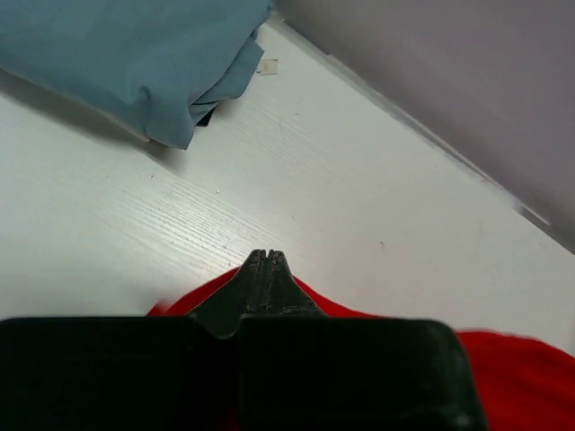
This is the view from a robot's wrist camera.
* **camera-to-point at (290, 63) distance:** 45.1 cm.
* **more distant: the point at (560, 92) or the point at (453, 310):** The point at (453, 310).
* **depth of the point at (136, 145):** 37.2 cm.
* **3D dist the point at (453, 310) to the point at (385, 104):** 30.1 cm.
